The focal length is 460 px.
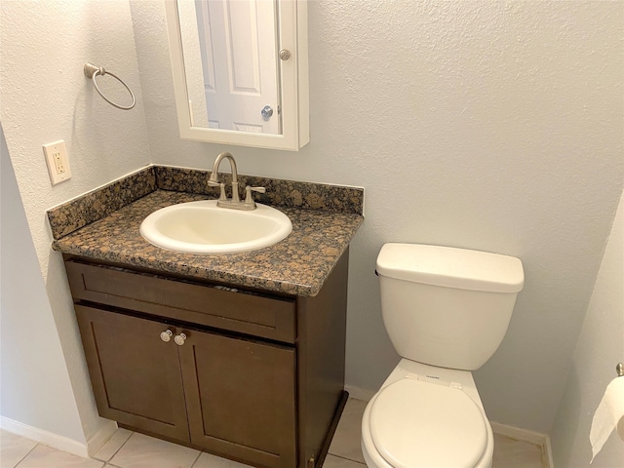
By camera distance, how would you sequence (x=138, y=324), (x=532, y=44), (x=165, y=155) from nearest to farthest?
(x=532, y=44)
(x=138, y=324)
(x=165, y=155)

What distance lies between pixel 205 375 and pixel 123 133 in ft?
2.82

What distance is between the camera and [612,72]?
117 centimetres

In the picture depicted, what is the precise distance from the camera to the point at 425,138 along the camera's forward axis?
139cm

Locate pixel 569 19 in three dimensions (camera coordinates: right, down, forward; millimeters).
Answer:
(641, -532, 1154)

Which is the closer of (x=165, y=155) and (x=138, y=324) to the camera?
(x=138, y=324)

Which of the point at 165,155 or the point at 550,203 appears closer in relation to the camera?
the point at 550,203

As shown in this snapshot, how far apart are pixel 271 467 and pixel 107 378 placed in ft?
2.06

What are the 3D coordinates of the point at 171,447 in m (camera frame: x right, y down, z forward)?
(-0.52, 0.79, 1.72)

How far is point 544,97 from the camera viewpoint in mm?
1242

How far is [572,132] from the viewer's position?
125cm

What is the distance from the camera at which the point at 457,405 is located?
1344 mm

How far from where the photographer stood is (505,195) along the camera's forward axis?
4.53 ft

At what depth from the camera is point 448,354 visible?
1.47 m

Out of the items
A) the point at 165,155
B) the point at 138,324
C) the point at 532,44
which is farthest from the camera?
the point at 165,155

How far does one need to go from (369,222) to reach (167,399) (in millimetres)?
885

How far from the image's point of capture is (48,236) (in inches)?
53.3

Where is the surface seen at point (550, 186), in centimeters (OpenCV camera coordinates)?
(68, -14, 133)

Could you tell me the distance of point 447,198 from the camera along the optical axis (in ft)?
4.73

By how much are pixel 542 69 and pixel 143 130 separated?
130 cm

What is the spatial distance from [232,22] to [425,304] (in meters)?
1.03

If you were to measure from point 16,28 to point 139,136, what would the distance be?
0.54m

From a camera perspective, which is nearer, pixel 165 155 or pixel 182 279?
pixel 182 279
